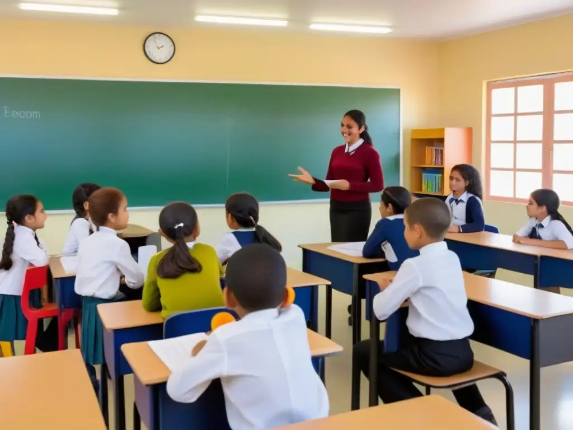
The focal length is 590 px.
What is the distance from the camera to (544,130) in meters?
6.04

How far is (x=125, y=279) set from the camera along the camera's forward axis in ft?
9.69

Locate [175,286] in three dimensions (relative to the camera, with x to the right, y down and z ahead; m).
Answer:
(-0.44, 0.29, 2.35)

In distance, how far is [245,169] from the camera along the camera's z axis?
6.38m

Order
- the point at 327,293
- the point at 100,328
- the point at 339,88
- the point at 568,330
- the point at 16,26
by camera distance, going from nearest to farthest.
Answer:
the point at 568,330 < the point at 100,328 < the point at 327,293 < the point at 16,26 < the point at 339,88

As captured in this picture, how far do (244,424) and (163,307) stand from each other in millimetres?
929

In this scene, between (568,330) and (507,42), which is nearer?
(568,330)

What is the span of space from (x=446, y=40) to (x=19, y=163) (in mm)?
4978

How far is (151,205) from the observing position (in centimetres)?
606

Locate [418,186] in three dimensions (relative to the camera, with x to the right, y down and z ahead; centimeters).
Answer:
(160, -34, 719)

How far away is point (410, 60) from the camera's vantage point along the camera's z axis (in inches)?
280

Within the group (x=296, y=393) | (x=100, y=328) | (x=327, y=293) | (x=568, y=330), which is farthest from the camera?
(x=327, y=293)

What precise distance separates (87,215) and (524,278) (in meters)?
4.43

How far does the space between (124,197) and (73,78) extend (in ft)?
10.2

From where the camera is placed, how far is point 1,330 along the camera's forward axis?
3.34m

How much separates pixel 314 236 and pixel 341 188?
8.48 ft

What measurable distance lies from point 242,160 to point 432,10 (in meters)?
2.42

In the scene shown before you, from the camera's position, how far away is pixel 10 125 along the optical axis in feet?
18.1

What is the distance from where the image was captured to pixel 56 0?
193 inches

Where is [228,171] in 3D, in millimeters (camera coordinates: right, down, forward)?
(-619, -469, 6316)

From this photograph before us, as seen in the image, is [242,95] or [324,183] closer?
[324,183]

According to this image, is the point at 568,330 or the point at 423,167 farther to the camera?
the point at 423,167

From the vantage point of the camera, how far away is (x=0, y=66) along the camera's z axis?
5.46 meters
